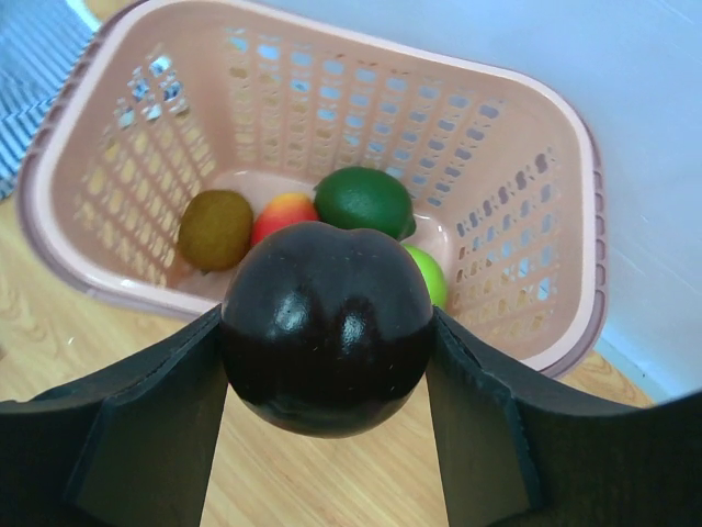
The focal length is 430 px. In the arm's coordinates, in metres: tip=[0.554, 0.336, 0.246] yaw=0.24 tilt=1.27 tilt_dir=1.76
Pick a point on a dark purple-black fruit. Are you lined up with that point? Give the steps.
Dark purple-black fruit: at (326, 326)
Where the gripper would land if it went straight down: (329, 316)
Offset right in the image ≈ -0.004 m
Offset up in the image ≈ -0.013 m
Image right, in the arm's axes = (cos(yaw), sin(yaw)) = (cos(0.24), sin(0.24)) = (0.971, 0.238)
Image up, in the arm's axes = (-sin(yaw), cos(yaw)) = (-0.238, 0.971)
Move = offset right · image right + offset up · image up = -0.004 · (0.971, 0.238) + (-0.013) · (-0.238, 0.971) = (-0.001, -0.014) m
Goal = tip + move = (0.554, 0.336) + (-0.001, -0.014) = (0.553, 0.322) m
Distance to move = √((-0.001)² + (-0.014)²) = 0.014 m
Lined up (within 0.02 m)? 0.014 < 0.02, so yes
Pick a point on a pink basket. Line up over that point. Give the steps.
Pink basket: at (329, 45)
Where the gripper would land if it went straight down: (329, 316)
Offset right in the image ≈ 0.003 m
Offset up in the image ≈ 0.194 m
Image right, in the arm's axes = (cos(yaw), sin(yaw)) = (cos(0.24), sin(0.24)) = (0.971, 0.238)
Image up, in the arm's axes = (-sin(yaw), cos(yaw)) = (-0.238, 0.971)
Move = offset right · image right + offset up · image up = 0.003 · (0.971, 0.238) + 0.194 · (-0.238, 0.971) = (-0.043, 0.189) m
Goal = tip + move = (0.554, 0.336) + (-0.043, 0.189) = (0.511, 0.525) m
Distance to move = √((-0.043)² + 0.189²) = 0.194 m
Lined up already (within 0.02 m)? 0.194 ≥ 0.02, so no
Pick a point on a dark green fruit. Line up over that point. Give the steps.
Dark green fruit: at (364, 200)
Where the gripper would land if it went straight down: (329, 316)
Offset right in the image ≈ 0.044 m
Offset up in the image ≈ 0.141 m
Image right, in the arm's axes = (cos(yaw), sin(yaw)) = (cos(0.24), sin(0.24)) = (0.971, 0.238)
Image up, in the arm's axes = (-sin(yaw), cos(yaw)) = (-0.238, 0.971)
Move = offset right · image right + offset up · image up = 0.044 · (0.971, 0.238) + 0.141 · (-0.238, 0.971) = (0.009, 0.147) m
Goal = tip + move = (0.554, 0.336) + (0.009, 0.147) = (0.563, 0.483) m
Distance to move = √(0.009² + 0.147²) = 0.147 m
Lined up already (within 0.02 m)? 0.147 ≥ 0.02, so no
